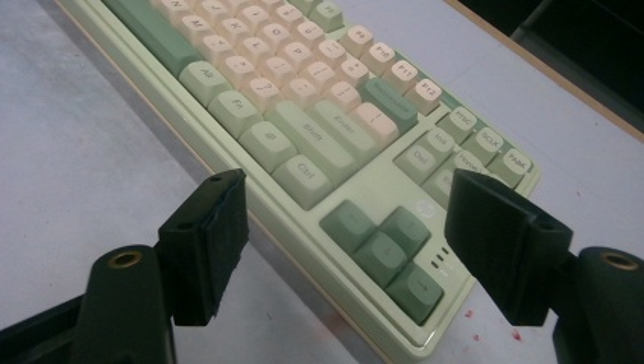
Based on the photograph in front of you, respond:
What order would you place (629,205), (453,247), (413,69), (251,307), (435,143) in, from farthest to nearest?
(629,205), (413,69), (435,143), (251,307), (453,247)

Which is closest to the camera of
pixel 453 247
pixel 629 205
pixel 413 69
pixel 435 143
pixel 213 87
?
pixel 453 247

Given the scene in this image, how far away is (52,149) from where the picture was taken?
0.144 m

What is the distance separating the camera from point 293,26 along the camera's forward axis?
0.203 meters

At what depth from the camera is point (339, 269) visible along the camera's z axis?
134 millimetres

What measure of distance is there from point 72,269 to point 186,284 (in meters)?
0.083

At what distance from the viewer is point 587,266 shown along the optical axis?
6.3 cm

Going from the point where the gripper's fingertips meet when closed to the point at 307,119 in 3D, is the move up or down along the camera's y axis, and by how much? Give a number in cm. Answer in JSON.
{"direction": "up", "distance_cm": 3.8}

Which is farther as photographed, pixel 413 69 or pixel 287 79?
pixel 413 69

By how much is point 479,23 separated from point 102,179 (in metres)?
0.468

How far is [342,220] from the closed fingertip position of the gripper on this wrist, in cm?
2.6

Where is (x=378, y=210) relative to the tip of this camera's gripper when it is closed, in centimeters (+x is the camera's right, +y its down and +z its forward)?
(1.8, 0.7, 4.1)

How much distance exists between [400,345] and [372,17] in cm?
29.4

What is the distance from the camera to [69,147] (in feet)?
0.482

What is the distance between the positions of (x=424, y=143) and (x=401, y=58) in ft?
0.263

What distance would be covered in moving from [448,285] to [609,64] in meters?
1.636

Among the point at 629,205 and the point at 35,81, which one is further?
the point at 629,205

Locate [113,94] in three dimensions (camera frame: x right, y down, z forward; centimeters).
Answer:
(-10.8, -4.5, 17.1)

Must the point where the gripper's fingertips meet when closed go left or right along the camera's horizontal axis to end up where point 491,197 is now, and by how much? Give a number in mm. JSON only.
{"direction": "right", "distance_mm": 34}

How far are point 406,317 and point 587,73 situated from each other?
5.483 ft

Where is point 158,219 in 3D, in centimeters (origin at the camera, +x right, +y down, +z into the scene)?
(-7.0, 1.6, 14.2)

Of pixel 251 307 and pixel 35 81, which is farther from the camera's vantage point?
pixel 35 81

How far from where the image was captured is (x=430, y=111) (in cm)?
20.1

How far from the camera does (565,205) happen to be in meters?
0.245

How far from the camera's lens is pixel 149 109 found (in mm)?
172

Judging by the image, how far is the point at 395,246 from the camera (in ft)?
0.452

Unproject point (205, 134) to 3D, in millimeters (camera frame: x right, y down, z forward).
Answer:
(-53, -22, 151)
